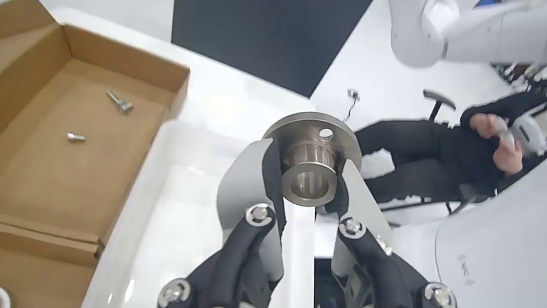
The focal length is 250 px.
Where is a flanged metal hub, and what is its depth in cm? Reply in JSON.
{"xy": [299, 158], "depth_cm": 12.1}
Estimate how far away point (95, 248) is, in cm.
24.6
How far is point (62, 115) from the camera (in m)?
0.357
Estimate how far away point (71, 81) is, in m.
0.388
